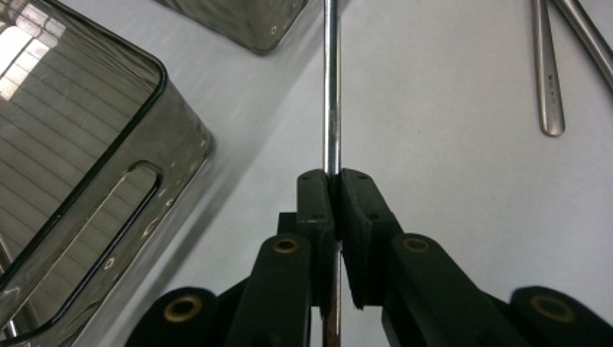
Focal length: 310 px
Prompt: Need to know the nearer one: pixel (451, 219) or pixel (356, 217).
Response: pixel (356, 217)

Prompt: Need to know the nearer one: pixel (83, 221) or pixel (227, 172).
Response: pixel (83, 221)

Prompt: Give the depth of pixel (506, 130) relative to the camera.
Response: 19.0 cm

